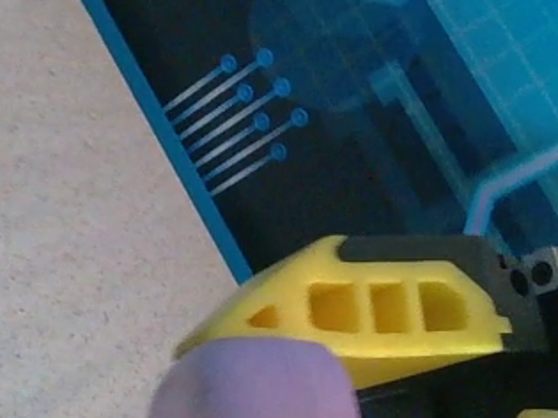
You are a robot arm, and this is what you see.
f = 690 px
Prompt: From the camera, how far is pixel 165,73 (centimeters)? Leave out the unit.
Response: 76.8

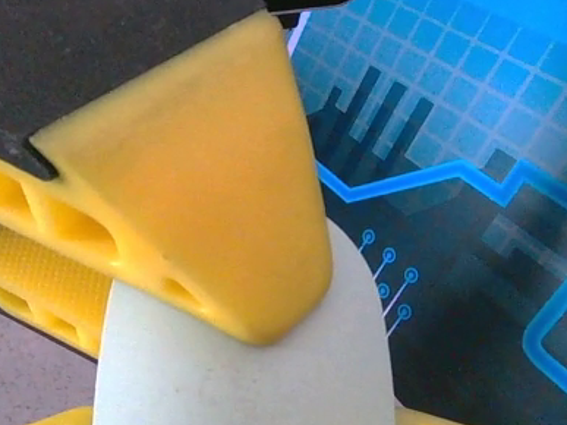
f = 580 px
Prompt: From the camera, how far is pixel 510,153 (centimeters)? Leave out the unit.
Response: 59.4

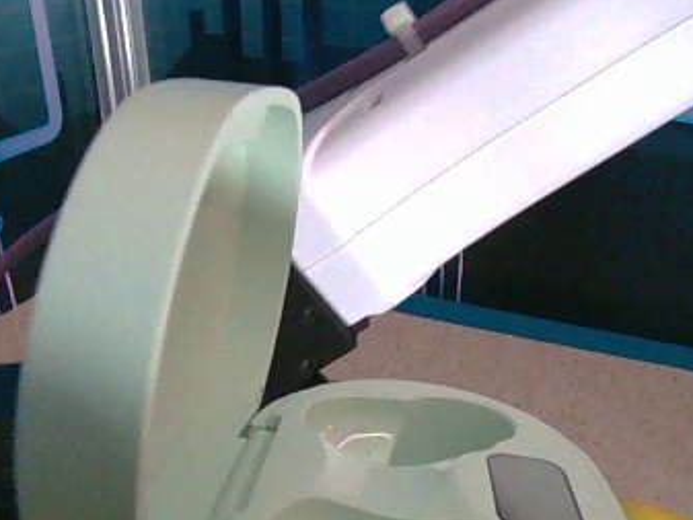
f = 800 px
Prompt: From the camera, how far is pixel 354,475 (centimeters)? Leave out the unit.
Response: 7.5

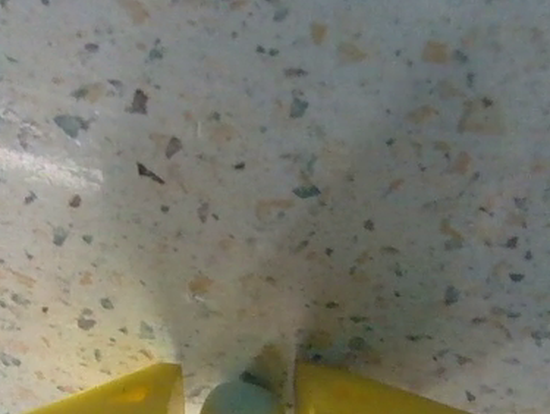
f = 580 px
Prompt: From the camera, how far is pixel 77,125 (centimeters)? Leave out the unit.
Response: 7.2

